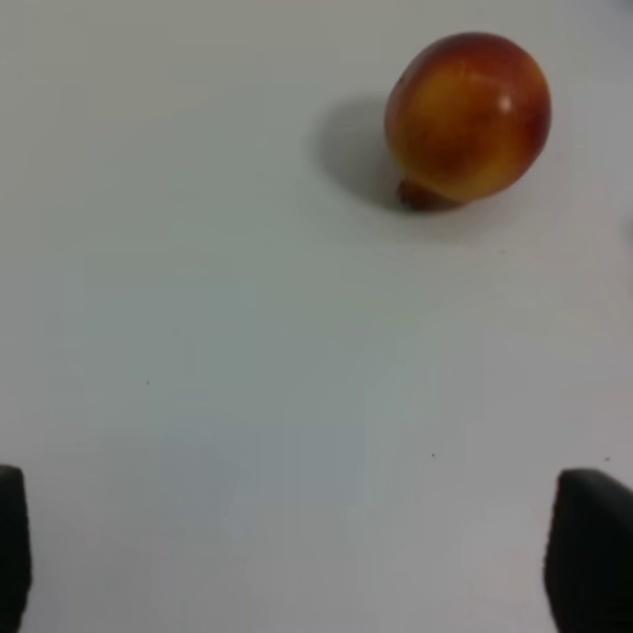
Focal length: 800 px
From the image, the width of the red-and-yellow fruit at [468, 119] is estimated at 0.076 m.
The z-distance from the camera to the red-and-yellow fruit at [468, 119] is 0.359 m.
